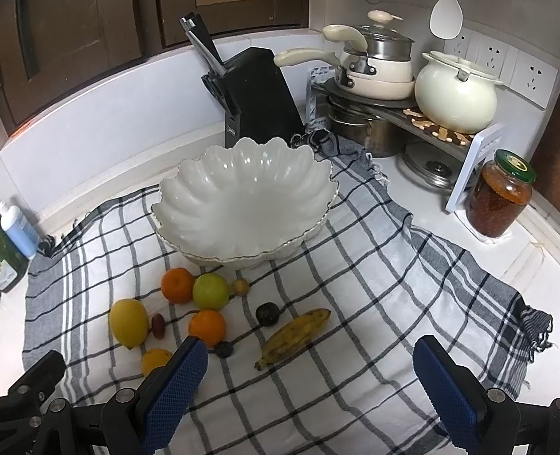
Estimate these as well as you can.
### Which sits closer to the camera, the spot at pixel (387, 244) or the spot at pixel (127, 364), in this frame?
The spot at pixel (127, 364)

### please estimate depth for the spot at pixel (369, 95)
479 mm

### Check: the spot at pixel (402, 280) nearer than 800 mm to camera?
Yes

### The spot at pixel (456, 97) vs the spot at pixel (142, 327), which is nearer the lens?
The spot at pixel (142, 327)

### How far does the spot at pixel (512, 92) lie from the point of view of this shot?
339 mm

